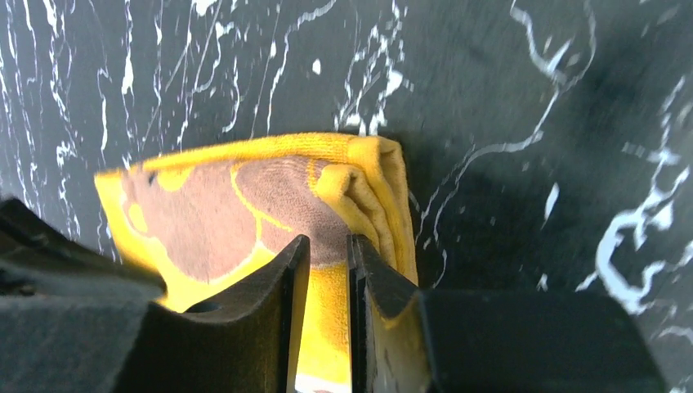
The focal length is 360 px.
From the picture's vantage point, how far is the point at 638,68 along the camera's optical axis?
0.090 meters

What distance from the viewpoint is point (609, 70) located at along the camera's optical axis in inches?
3.69

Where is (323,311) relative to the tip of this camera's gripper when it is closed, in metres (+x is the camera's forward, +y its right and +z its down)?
(0.017, -0.003, 0.035)

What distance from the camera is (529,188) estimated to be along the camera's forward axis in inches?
4.42

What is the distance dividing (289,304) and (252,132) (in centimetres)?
10.0

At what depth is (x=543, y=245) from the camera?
0.114 metres

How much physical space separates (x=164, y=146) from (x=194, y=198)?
0.053 metres

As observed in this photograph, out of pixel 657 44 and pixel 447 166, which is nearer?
pixel 657 44

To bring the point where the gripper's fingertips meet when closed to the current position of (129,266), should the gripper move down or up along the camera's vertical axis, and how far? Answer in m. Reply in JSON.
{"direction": "down", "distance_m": 0.033}

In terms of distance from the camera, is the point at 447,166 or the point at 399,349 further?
the point at 447,166

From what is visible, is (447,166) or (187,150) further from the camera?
(187,150)

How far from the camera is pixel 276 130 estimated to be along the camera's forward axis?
17.2cm

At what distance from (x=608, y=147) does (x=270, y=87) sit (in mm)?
135

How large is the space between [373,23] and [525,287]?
108mm

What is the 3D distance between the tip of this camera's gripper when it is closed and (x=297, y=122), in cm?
5.6

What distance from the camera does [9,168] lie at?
0.497 m

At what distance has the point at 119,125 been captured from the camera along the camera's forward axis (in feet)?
0.875

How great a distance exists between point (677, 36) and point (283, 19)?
0.433ft

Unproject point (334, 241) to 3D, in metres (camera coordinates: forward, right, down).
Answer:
(0.152, -0.005, 0.018)

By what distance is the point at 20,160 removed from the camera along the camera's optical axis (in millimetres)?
454

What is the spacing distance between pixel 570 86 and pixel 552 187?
0.030 metres

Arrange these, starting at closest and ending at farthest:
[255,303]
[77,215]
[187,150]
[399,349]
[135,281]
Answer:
[399,349] < [255,303] < [187,150] < [135,281] < [77,215]

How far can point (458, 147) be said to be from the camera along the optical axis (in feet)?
0.403

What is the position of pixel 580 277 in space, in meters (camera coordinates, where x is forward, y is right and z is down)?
(0.110, 0.073, 0.024)

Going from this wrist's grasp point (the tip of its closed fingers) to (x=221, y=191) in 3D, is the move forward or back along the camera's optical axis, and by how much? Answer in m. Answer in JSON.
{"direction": "forward", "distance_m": 0.043}

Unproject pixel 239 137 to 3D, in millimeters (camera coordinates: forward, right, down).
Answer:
(189, -57, -33)

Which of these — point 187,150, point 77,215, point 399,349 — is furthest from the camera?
point 77,215
